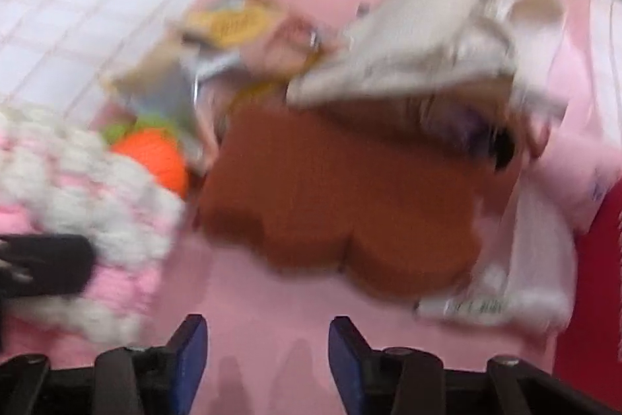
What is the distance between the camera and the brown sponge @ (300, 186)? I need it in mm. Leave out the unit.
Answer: 201
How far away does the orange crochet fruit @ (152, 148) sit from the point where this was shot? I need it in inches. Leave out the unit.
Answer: 8.0
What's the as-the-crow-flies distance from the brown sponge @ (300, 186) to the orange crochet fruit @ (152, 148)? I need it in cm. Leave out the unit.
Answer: 6.3
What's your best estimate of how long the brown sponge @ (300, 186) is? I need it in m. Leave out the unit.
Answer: 0.114
